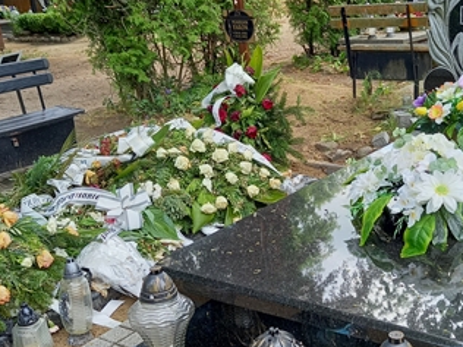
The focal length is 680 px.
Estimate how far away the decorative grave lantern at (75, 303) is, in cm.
249.0
